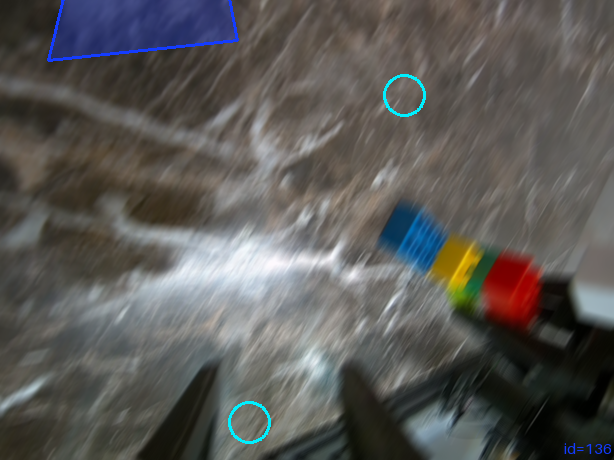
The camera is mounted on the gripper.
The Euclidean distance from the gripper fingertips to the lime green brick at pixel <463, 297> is 21.0 cm.
